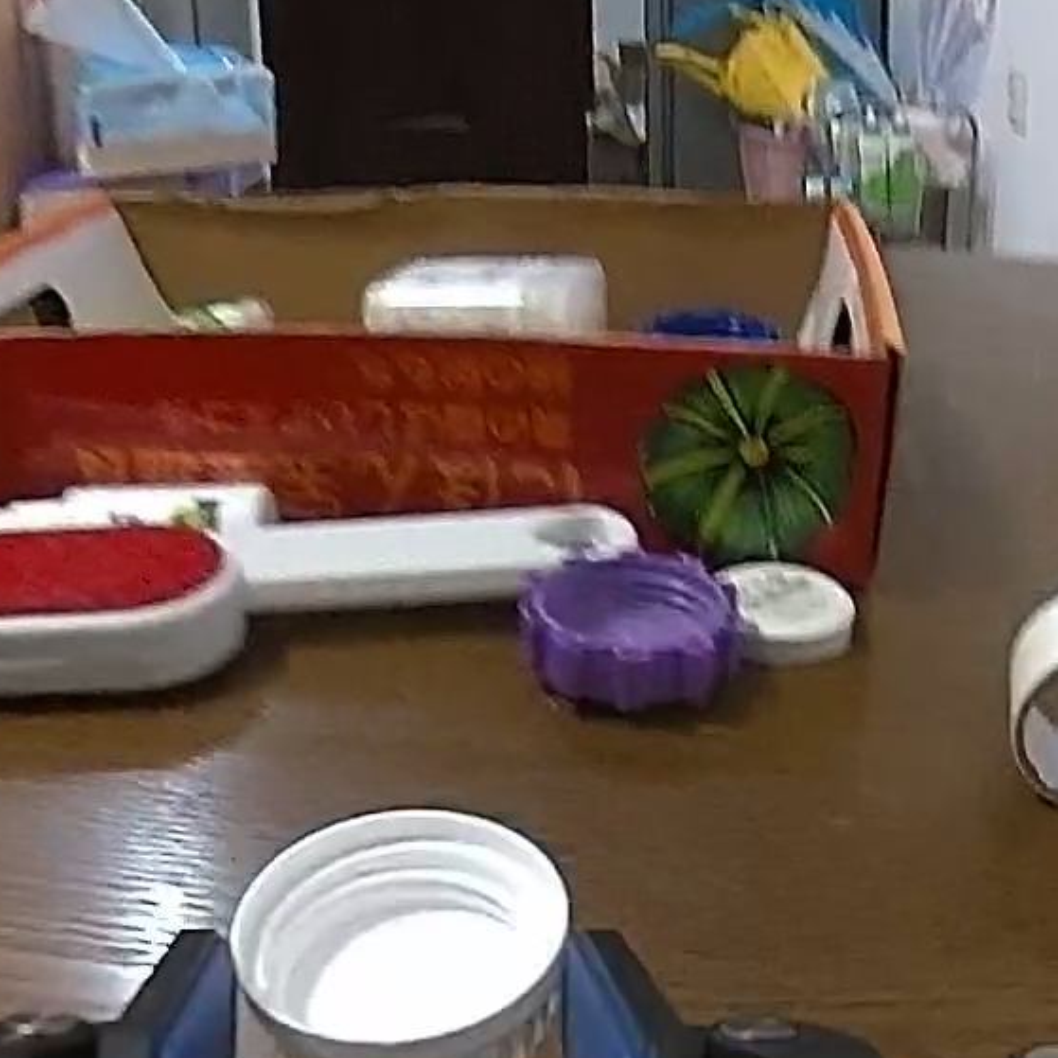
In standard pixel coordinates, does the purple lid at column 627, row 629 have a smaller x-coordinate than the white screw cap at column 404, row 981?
No
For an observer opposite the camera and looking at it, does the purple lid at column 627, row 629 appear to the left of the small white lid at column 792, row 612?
No
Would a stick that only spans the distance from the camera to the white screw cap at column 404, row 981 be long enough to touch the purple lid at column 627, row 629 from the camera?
No
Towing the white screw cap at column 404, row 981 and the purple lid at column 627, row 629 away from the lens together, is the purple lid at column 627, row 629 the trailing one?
No
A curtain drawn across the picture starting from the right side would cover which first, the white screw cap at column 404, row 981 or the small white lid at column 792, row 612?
The small white lid
